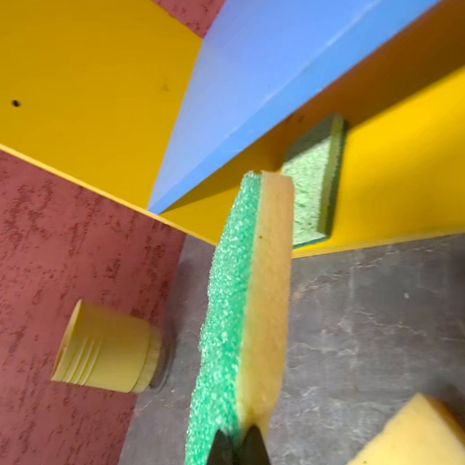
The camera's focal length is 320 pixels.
**Name the side of the green sponge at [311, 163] where the yellow cup is, right or left.
A) right B) left**
B

**Seen from the camera, does reaching the green sponge from its left put the hand between the yellow cup and the green sponge?
A) yes B) no**
A

**If a ripple spread out evenly in all directions from the camera, which object would it pass second, the yellow cup or the green sponge?
A) the yellow cup B) the green sponge**
A

**If your eyes travel up the frame, which of the green sponge or the yellow cup is the final one they meet?
A) the green sponge B) the yellow cup**
A

